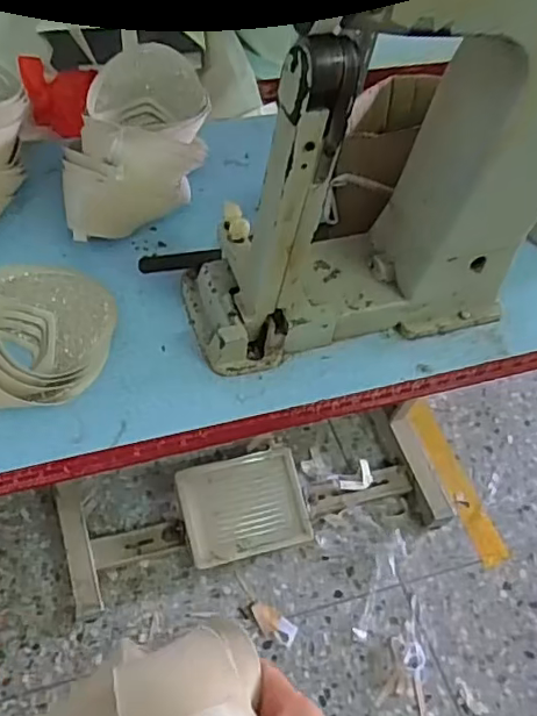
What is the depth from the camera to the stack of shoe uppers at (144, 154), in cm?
85.7
